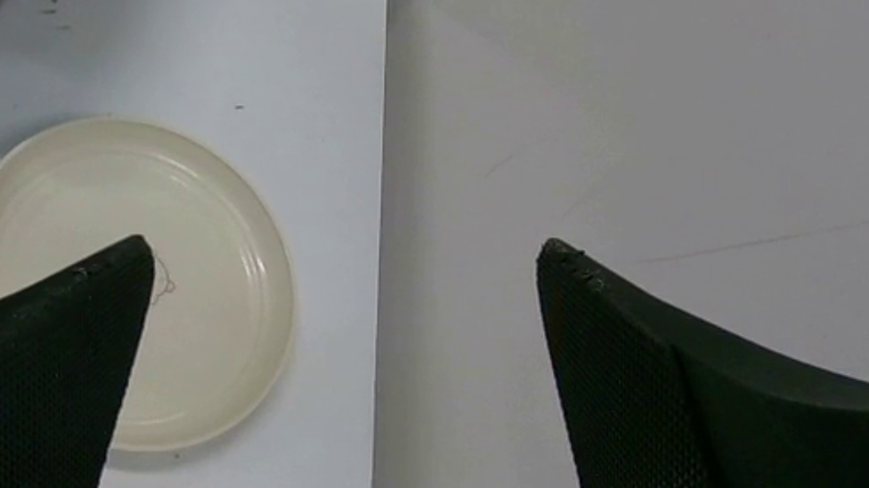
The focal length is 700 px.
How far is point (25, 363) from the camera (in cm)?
9.5
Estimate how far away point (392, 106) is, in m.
0.69
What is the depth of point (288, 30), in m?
0.61
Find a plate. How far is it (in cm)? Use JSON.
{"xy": [85, 185], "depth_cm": 41.5}
